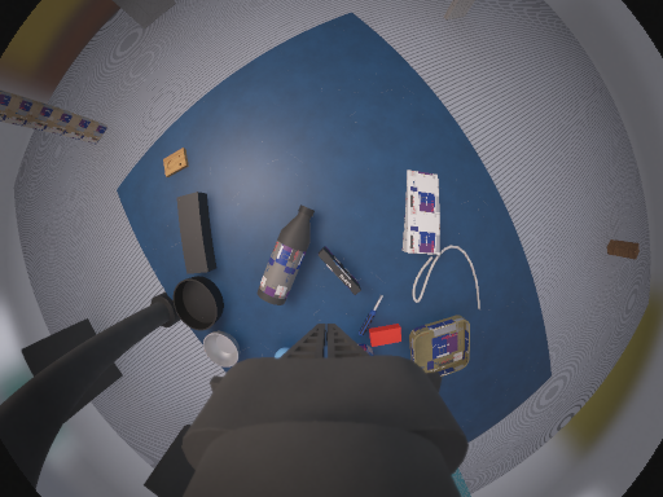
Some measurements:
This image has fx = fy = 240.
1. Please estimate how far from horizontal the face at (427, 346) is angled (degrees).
0
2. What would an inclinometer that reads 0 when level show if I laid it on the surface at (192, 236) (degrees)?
0
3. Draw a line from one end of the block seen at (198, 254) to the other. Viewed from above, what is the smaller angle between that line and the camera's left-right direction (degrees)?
83
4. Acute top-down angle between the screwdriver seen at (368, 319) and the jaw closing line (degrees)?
63
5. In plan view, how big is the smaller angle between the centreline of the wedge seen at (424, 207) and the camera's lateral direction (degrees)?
86
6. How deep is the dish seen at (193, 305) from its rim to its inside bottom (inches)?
1.4
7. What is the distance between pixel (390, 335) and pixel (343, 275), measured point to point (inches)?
7.4
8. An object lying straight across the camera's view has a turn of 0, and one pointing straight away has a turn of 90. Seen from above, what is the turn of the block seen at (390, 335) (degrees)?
9
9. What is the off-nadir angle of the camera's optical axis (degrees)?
7
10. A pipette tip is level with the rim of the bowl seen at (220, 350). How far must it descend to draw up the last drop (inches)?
1.4
